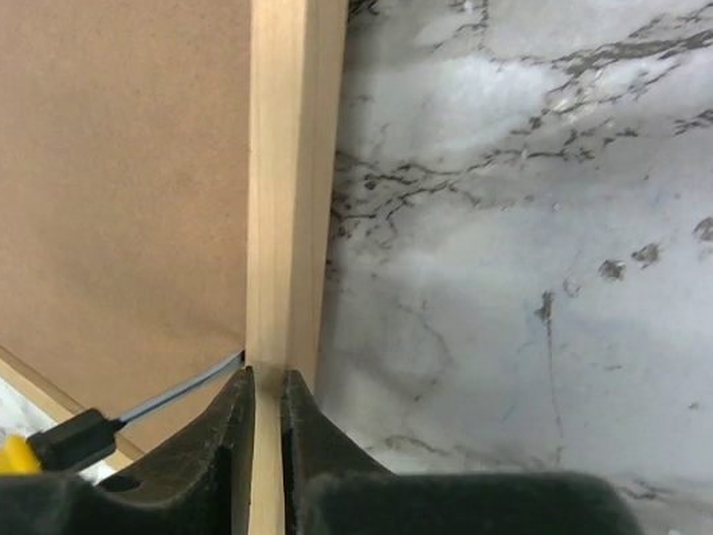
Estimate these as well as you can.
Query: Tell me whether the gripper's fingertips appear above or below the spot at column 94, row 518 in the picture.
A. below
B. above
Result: B
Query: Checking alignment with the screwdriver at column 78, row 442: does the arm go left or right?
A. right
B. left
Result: B
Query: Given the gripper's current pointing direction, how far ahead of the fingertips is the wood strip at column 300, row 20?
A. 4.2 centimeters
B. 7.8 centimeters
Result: A
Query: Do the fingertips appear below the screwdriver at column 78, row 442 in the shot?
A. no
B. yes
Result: A
